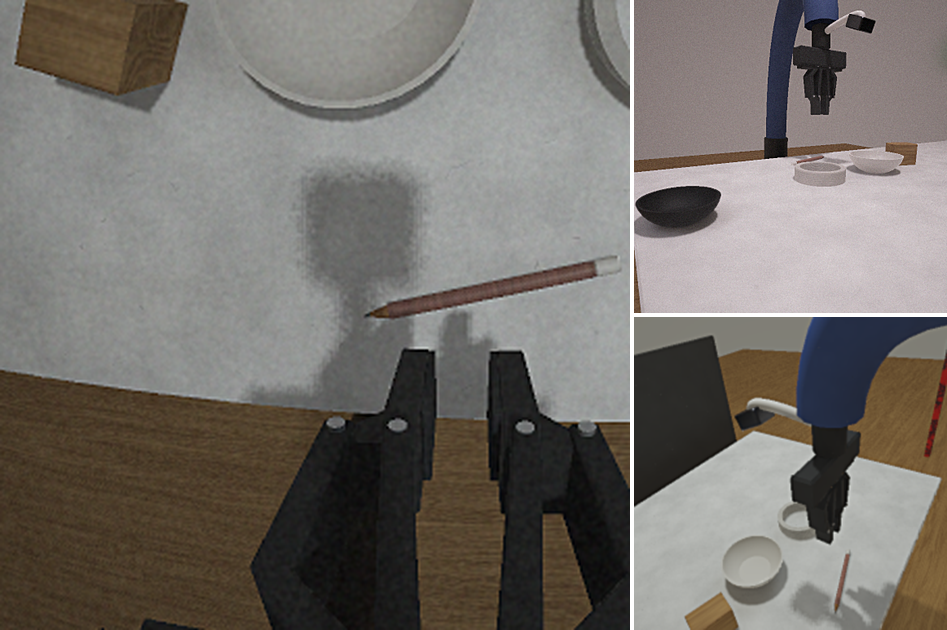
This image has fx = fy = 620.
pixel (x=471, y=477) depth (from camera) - 1.291 metres
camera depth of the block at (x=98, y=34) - 0.229 metres
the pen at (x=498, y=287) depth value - 0.281 metres
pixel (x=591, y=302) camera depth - 0.281 metres
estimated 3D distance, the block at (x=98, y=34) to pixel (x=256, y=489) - 1.335 metres
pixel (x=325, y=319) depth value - 0.320 metres
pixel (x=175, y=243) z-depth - 0.322 metres
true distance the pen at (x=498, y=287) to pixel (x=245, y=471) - 1.238 metres
